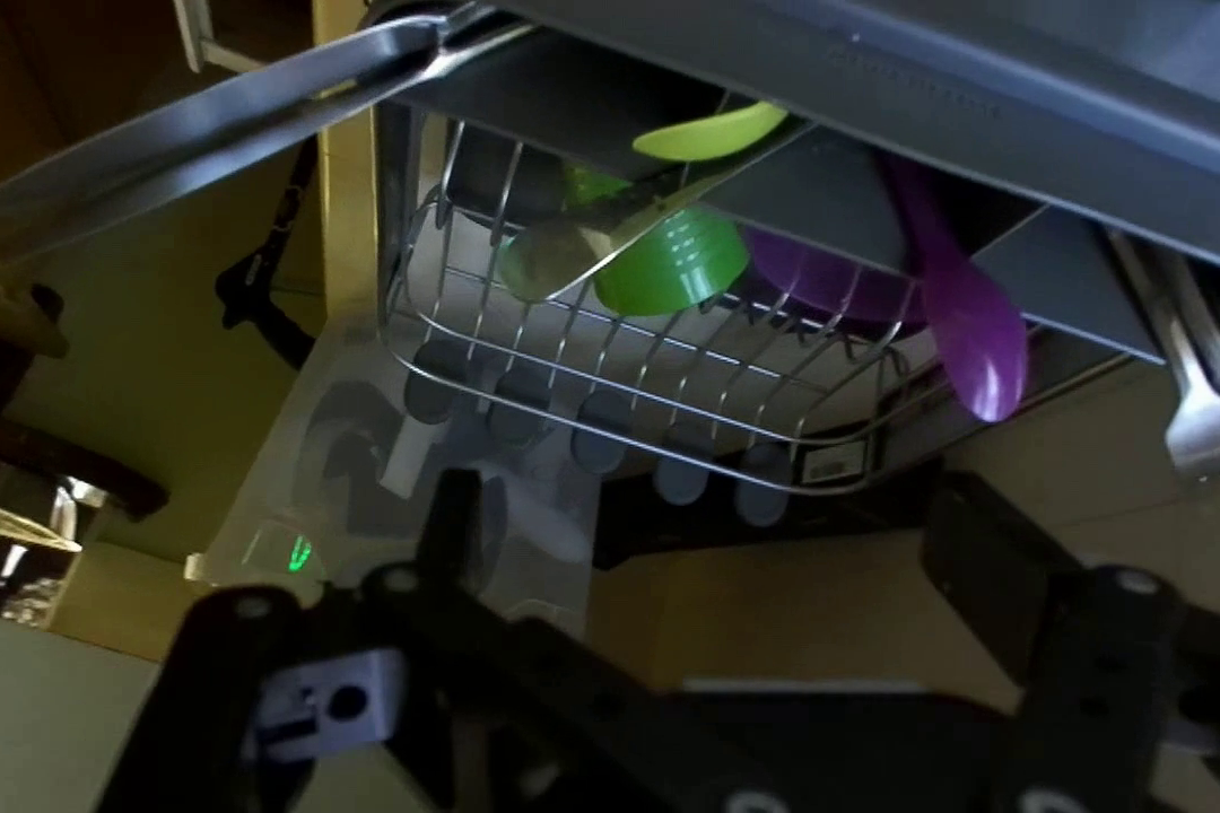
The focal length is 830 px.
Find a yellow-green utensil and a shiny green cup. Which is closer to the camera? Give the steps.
Yellow-green utensil: pixel (712, 133), depth ≈ 22.3 cm
Shiny green cup: pixel (686, 268), depth ≈ 35.1 cm
Comparison: 22.3 < 35.1
Closer: yellow-green utensil
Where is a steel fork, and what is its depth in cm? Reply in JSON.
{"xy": [1216, 422], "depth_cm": 26.3}
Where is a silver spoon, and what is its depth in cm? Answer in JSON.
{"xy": [554, 259], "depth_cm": 27.7}
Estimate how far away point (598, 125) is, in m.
0.257
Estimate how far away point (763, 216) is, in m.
0.261
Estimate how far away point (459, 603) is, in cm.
10.8
